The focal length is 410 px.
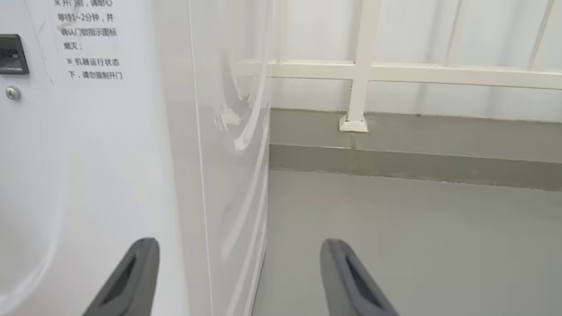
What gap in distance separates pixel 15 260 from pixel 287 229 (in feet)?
1.806

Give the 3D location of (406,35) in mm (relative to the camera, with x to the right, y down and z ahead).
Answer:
(291, -288, 1027)

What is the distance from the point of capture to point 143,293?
0.082 m

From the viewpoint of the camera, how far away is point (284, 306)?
0.625 metres

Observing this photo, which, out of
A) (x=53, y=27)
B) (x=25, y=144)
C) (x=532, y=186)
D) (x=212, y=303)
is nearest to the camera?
(x=53, y=27)

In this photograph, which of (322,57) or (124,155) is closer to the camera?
(124,155)

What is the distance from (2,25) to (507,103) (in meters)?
1.173

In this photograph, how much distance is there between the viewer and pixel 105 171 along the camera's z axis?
0.213m

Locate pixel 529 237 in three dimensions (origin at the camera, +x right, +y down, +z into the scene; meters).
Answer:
(0.461, 0.150, 0.809)

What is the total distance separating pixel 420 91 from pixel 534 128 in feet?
0.951

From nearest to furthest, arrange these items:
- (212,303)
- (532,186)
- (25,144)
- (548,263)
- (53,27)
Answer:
(53,27) < (25,144) < (212,303) < (548,263) < (532,186)

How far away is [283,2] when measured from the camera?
964mm

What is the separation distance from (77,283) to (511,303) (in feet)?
2.146

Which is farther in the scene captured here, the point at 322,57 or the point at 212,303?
the point at 322,57

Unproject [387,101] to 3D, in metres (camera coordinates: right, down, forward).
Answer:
(0.279, -0.146, 1.142)

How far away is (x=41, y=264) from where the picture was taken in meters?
0.258

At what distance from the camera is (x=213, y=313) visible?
0.318 metres

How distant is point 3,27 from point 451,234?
2.620ft

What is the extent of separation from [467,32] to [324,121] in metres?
0.380

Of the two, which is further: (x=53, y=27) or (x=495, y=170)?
(x=495, y=170)

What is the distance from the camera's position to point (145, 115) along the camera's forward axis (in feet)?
0.639

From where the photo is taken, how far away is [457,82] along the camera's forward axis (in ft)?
3.239

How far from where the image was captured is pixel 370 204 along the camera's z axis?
88.4 cm
